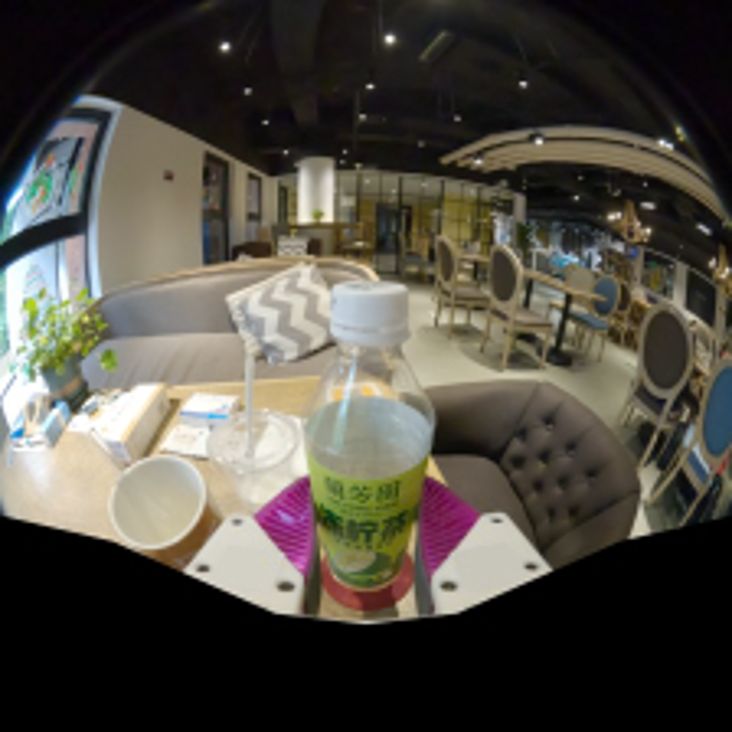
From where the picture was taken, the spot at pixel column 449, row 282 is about 107.0 inches away.
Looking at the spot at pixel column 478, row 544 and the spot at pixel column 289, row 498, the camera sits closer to the spot at pixel column 478, row 544.
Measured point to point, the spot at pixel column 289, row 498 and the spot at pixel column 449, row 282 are 113.4 inches apart.
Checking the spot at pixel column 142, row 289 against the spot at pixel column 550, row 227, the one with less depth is the spot at pixel column 142, row 289.
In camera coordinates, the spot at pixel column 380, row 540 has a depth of 4.5 inches.
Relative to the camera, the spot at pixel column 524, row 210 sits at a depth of 197.0 inches.
